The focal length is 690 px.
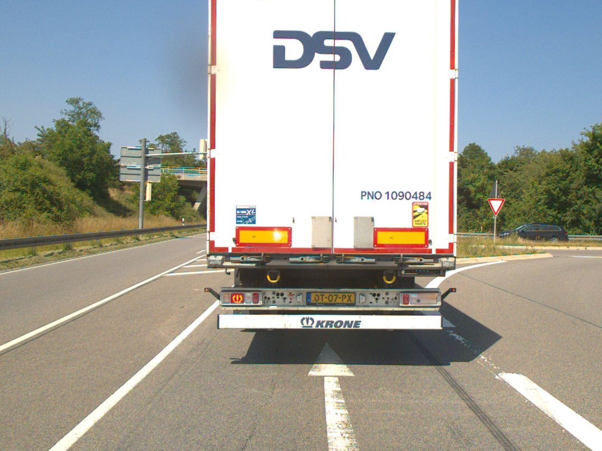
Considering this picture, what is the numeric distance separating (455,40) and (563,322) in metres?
5.41

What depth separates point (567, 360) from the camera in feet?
24.8

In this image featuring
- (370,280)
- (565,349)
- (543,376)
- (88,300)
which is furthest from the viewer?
(88,300)

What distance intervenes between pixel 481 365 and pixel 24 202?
31.3 m

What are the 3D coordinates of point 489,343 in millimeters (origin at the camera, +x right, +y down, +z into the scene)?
(2387, 1425, 8605)

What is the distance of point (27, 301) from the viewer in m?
12.6

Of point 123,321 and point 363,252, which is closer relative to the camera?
point 363,252

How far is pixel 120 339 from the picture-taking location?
8.82 m

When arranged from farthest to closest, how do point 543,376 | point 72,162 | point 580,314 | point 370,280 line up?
point 72,162, point 580,314, point 370,280, point 543,376

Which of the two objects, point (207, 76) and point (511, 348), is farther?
point (511, 348)

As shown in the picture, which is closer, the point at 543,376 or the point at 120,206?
the point at 543,376

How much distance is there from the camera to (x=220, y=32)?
23.1 ft

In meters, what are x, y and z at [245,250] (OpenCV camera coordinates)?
(-0.56, 0.24, 6.97)

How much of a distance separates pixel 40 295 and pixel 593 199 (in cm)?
4705

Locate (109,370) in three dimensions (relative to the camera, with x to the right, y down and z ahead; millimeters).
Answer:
(-1923, 1387, 7005)

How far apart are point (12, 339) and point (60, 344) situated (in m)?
0.91

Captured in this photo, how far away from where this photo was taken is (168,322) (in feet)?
33.5

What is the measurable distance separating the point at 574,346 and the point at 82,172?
67.9m

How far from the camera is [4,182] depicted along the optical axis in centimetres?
3485

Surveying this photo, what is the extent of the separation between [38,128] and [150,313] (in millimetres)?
70032

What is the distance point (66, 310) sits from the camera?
11483mm

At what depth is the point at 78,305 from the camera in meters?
12.1

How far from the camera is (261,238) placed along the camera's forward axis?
22.8 ft
